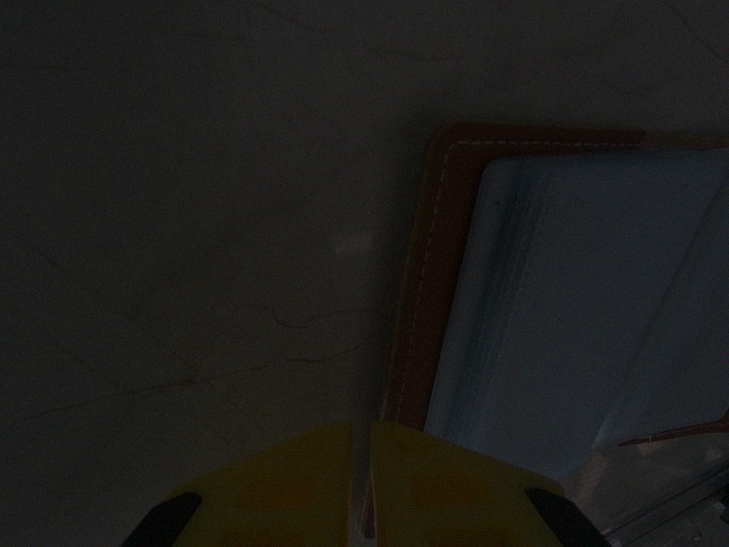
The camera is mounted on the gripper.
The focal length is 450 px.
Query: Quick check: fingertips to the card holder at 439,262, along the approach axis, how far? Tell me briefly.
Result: Roughly 1.0 cm ahead of the tips.
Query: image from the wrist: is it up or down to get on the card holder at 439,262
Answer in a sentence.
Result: It has to go up to point at the card holder at 439,262.
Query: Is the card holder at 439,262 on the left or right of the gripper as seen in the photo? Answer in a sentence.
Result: I'd say right.
